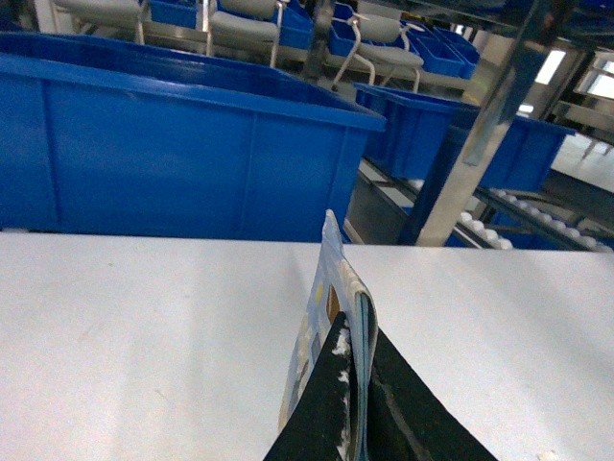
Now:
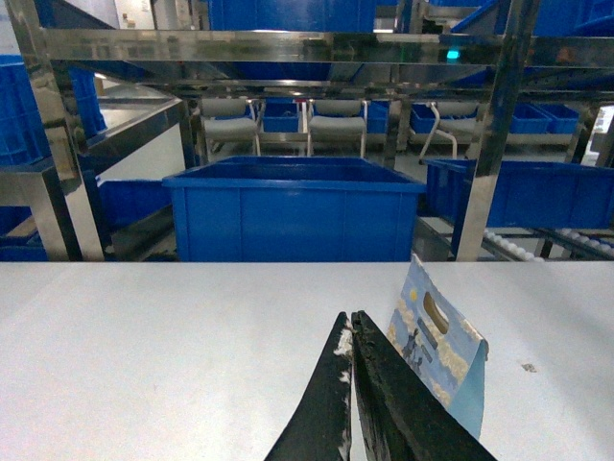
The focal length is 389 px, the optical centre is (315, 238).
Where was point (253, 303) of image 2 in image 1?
[50, 331]
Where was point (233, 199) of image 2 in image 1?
[32, 99]
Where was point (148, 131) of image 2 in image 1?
out of view
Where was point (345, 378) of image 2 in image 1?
on the gripper
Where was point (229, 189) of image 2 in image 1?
[21, 77]
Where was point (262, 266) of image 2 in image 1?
[88, 240]
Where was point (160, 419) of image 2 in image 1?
out of view
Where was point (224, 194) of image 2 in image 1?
[10, 86]
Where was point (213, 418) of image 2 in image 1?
out of view
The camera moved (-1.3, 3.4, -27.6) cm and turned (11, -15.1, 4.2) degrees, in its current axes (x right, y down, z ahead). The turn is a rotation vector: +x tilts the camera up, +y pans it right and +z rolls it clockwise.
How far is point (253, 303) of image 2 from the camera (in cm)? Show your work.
Match in image 1: (50, 331)
Lens distortion: small
Corrected for the turn = (50, 331) rotated by (-11, 15.1, -4.2) degrees = (177, 412)
Shift in y = 412 - 303 = 109 px
Pixels from centre = 412 - 238 = 174 px
Depth = (focal length * move down - pixels from centre * move ahead) / shift = (389 * 3.4 - 174 * (-27.6)) / 109 = (1322.6 - (-4802.4)) / 109 = 6125 / 109 = 56.2 cm
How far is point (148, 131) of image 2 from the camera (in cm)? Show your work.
Match in image 1: out of view, so can't triangulate
Depth ~ 99.4 cm
